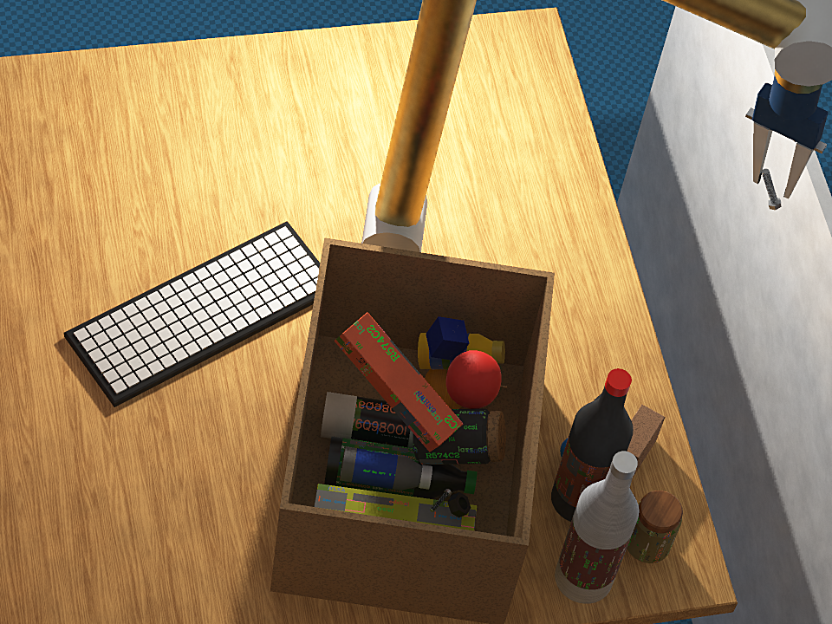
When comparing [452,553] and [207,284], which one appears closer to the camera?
[452,553]

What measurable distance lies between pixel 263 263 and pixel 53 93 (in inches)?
16.65

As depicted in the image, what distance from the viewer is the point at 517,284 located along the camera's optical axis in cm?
303.0

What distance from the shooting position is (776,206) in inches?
117.61

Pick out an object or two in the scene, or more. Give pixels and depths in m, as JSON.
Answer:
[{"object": "block", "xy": [447, 338], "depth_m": 3.010}, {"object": "bolt", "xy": [770, 190], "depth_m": 2.973}]

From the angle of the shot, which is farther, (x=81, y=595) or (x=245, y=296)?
(x=245, y=296)

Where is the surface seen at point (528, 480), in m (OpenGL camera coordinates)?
(0.136, -0.205, -2.841)

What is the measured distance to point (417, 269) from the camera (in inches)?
119.16

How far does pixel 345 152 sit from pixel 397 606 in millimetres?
728

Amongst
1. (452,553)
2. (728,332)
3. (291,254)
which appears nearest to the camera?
(452,553)

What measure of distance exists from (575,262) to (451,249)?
0.175m

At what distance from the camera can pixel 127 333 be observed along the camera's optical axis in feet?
10.290

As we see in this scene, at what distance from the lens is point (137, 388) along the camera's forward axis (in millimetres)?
3094

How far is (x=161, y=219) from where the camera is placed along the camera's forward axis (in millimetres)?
3264

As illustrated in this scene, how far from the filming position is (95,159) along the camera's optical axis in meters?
3.310

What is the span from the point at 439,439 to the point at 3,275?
68.9 cm

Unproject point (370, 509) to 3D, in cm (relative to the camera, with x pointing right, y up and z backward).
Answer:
(-5.7, -24.7, -293.4)

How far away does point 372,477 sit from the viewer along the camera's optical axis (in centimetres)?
296.6
